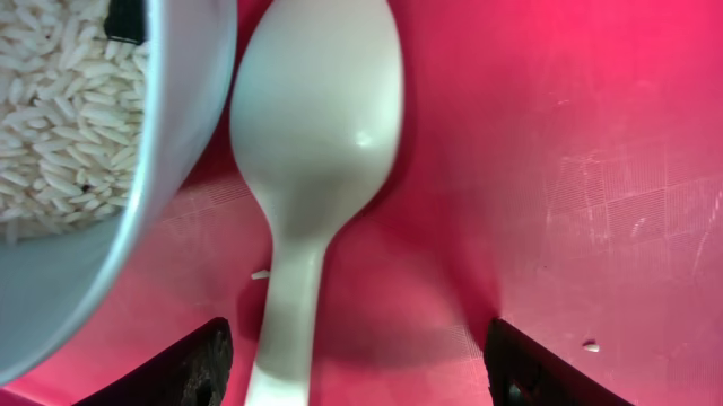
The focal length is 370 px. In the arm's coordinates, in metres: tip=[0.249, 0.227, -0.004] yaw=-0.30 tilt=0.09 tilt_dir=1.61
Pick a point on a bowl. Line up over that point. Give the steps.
Bowl: at (59, 268)
Where the gripper would land: (358, 320)
Gap right in the image ≈ -0.057 m
Gap up in the image ≈ 0.028 m
Image right, in the arm's axes = (cos(yaw), sin(yaw)) = (cos(-0.30), sin(-0.30)) = (0.955, -0.296)
Image up, in the arm's axes = (-sin(yaw), cos(yaw)) = (0.296, 0.955)
Move = gap right × image right + gap up × image up = -0.057 × (0.955, -0.296) + 0.028 × (0.296, 0.955) = (-0.046, 0.044) m
Target = tip + move = (0.249, 0.227) + (-0.046, 0.044) = (0.203, 0.271) m
Length of the move = √((-0.046)² + 0.044²) = 0.064 m
Already lined up (within 0.02 m)? 0.064 ≥ 0.02, so no
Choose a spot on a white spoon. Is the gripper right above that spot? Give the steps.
White spoon: at (318, 91)
Where the gripper would land: (358, 320)
Gap right in the image ≈ -0.008 m
Gap up in the image ≈ 0.061 m
Image right, in the arm's axes = (cos(yaw), sin(yaw)) = (cos(-0.30), sin(-0.30)) = (0.955, -0.296)
Image up, in the arm's axes = (-sin(yaw), cos(yaw)) = (0.296, 0.955)
Move = gap right × image right + gap up × image up = -0.008 × (0.955, -0.296) + 0.061 × (0.296, 0.955) = (0.010, 0.061) m
Target = tip + move = (0.249, 0.227) + (0.010, 0.061) = (0.259, 0.288) m
Length of the move = √(0.010² + 0.061²) = 0.062 m
Lined up (within 0.02 m)? 0.062 ≥ 0.02, so no
